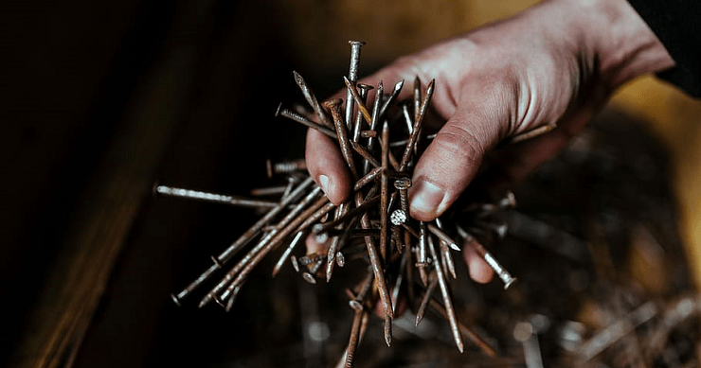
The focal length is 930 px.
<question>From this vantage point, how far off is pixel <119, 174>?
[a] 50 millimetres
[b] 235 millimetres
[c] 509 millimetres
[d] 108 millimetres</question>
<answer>[c]</answer>
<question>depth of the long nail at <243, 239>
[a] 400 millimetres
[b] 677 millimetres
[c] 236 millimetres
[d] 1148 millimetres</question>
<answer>[a]</answer>
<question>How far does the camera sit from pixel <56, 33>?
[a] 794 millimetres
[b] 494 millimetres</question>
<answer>[b]</answer>
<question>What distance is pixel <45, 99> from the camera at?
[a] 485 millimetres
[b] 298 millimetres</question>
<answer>[a]</answer>
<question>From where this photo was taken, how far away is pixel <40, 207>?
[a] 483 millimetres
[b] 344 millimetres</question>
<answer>[a]</answer>
